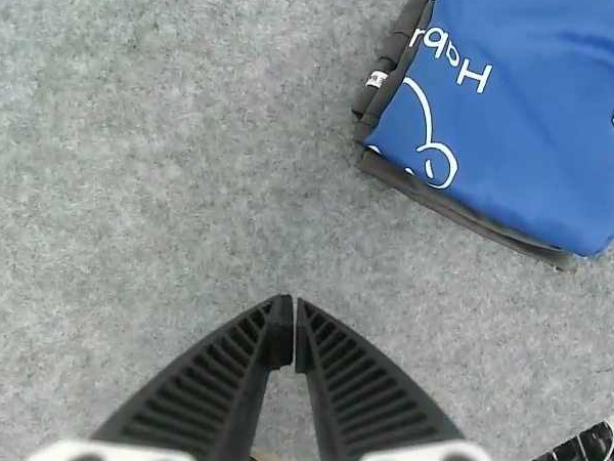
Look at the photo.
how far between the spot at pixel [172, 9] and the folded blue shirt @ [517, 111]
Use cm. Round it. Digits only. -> 21
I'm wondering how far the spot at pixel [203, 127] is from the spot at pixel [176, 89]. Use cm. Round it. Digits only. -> 3
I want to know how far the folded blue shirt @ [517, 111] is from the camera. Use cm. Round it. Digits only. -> 26
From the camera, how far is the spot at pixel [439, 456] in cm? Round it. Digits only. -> 7
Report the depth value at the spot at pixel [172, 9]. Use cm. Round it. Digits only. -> 28
